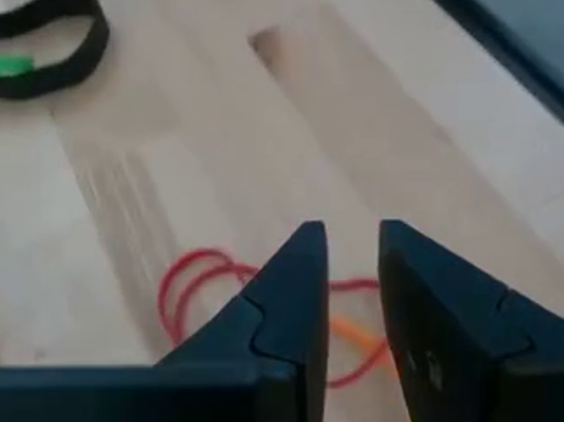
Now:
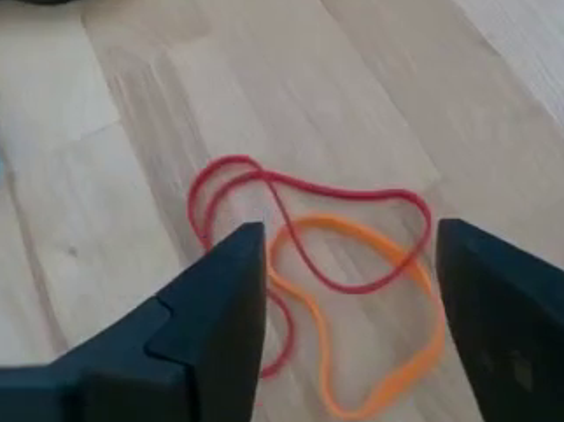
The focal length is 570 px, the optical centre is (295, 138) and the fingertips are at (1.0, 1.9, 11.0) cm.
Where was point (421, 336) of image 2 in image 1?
out of view
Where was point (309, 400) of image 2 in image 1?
out of view
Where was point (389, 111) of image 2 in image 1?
[355, 200]
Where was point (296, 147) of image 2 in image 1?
[265, 239]
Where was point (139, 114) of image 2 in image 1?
[109, 208]
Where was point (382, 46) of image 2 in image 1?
[345, 137]
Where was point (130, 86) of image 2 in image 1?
[99, 179]
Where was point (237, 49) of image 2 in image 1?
[205, 142]
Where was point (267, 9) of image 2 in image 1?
[233, 102]
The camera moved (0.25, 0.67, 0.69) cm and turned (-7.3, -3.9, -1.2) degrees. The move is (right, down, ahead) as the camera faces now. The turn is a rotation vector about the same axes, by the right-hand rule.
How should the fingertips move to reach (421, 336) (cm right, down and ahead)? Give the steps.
In image 1: out of view, so can't triangulate
Depth ≈ 17.1 cm
Right of the camera = (x - centre x) * depth / focal length = (421 - 295) * 17.1 / 570 = 3.8 cm
Down from the camera = (y - centre y) * depth / focal length = (336 - 138) * 17.1 / 570 = 5.9 cm
Offset = (right, down, depth) - fingertips = (3.8, 5.9, 17.1) - (1.0, 1.9, 11.0) = (2.8, 4.0, 6.1) cm
Would the fingertips close on that exact spot? no
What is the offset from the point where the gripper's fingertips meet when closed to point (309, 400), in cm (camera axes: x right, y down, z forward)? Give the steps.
In image 1: out of view, so can't triangulate
Depth ≈ 16.6 cm
Right of the camera = (x - centre x) * depth / focal length = (309 - 295) * 16.6 / 570 = 0.4 cm
Down from the camera = (y - centre y) * depth / focal length = (400 - 138) * 16.6 / 570 = 7.6 cm
Offset = (right, down, depth) - fingertips = (0.4, 7.6, 16.6) - (1.0, 1.9, 11.0) = (-0.6, 5.7, 5.6) cm
Would the fingertips close on that exact spot? no
